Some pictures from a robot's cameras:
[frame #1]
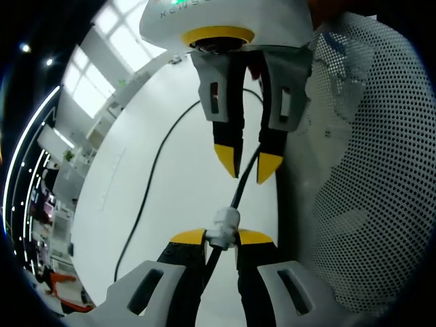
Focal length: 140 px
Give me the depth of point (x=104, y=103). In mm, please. 2237
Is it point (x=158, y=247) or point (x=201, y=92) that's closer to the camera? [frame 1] point (x=201, y=92)
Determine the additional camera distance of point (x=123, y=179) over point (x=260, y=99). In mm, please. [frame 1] 85
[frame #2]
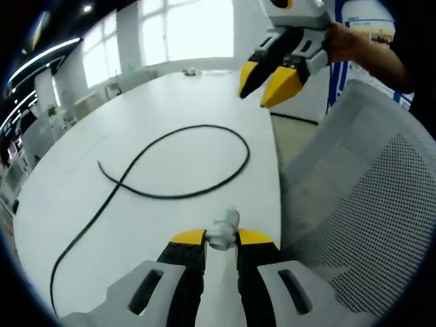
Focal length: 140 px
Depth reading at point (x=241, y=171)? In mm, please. 293
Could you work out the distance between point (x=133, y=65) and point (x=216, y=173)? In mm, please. 3194
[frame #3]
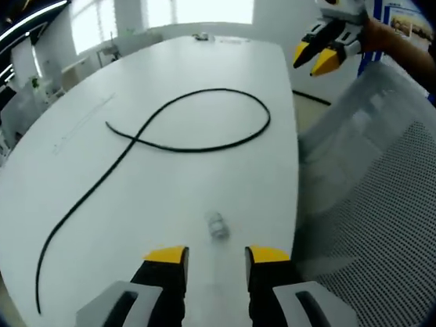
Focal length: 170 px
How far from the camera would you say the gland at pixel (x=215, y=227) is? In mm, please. 201
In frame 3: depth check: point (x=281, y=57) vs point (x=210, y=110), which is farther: point (x=281, y=57)
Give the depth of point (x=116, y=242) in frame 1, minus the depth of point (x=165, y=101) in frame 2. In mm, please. -366
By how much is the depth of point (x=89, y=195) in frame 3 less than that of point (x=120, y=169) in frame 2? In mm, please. 61
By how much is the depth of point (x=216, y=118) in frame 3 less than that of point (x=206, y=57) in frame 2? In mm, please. 1665
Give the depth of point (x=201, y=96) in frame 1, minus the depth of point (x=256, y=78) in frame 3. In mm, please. -427
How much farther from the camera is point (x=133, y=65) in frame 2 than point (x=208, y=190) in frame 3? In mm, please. 1758
